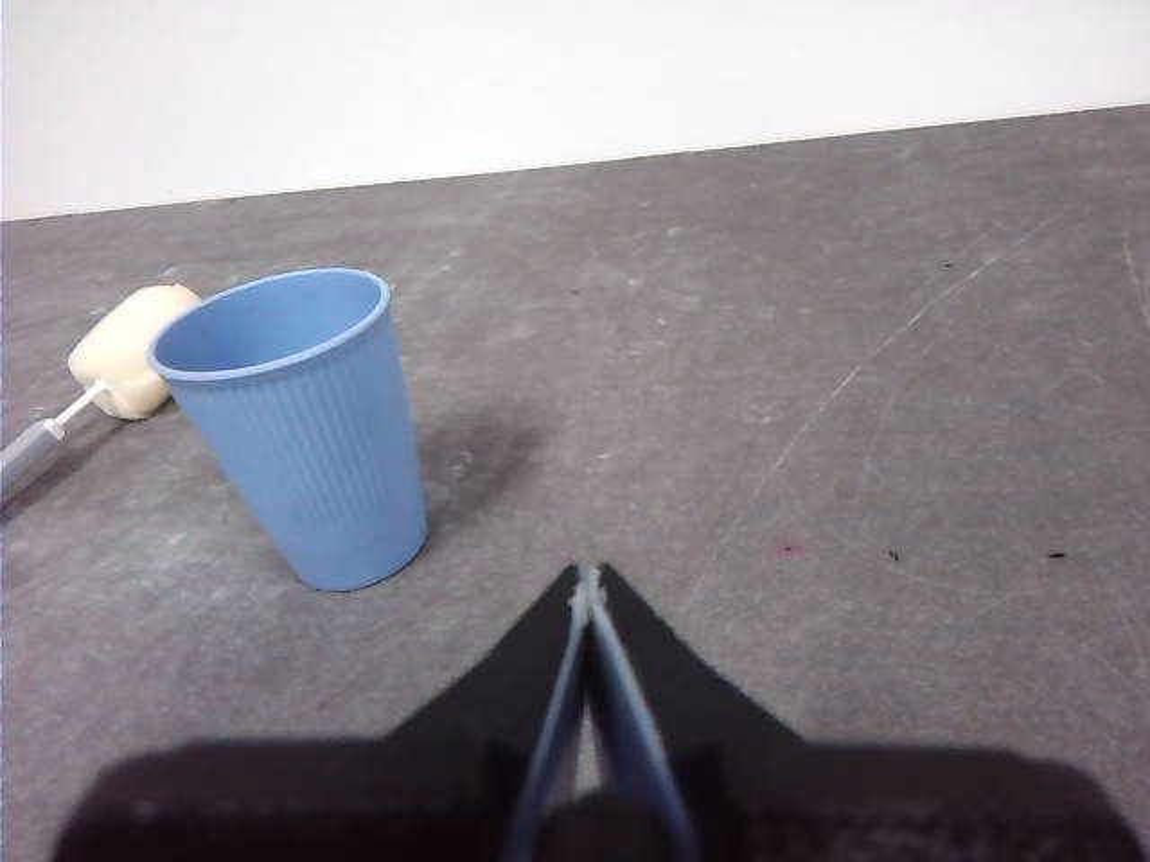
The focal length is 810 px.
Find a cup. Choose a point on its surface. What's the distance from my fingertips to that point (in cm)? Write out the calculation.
Where the fingertips would meet: at (588, 584), depth: about 13.4 cm
Cup: at (281, 369), depth: about 25.7 cm
Forward = object depth - fingertip depth = 25.7 - 13.4 = 12.3 cm
Right of the fingertips: about -9.7 cm
Down from the fingertips: about -4.5 cm
Distance = sqrt(forward^2 + right^2 + down^2) = sqrt(12.3^2 + (-9.7)^2 + (-4.5)^2) = 16.3 cm
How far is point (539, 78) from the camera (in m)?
0.714
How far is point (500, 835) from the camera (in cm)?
6.4
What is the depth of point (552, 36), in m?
0.692
